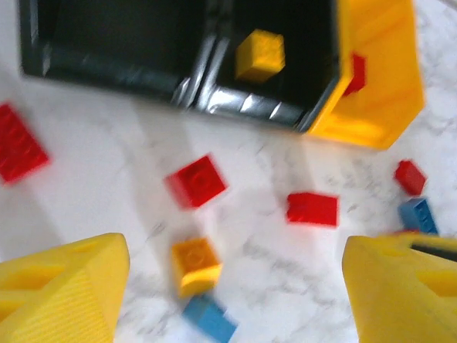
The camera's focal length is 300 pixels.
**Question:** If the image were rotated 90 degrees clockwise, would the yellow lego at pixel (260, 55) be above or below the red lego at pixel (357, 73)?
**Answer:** Above

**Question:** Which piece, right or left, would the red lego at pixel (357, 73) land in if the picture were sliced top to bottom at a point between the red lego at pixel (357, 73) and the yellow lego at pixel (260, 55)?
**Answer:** Right

